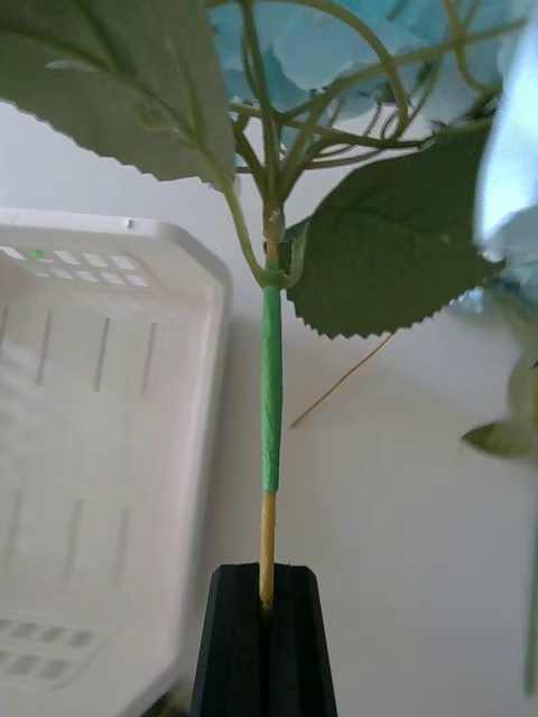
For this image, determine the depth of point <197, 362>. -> about 42.2cm
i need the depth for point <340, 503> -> about 41.0cm
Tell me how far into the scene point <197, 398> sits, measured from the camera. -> about 39.1cm
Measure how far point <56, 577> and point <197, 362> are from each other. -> about 23.8cm
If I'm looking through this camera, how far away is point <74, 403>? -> about 42.8cm
